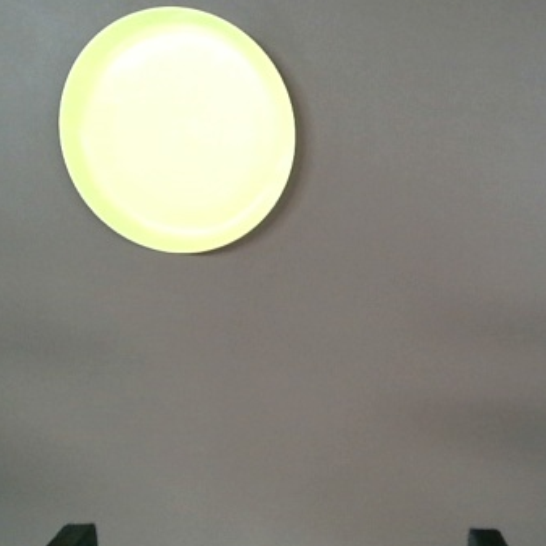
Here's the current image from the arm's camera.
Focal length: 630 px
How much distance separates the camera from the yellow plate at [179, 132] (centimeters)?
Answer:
50.1
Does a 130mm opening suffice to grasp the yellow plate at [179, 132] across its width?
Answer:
no
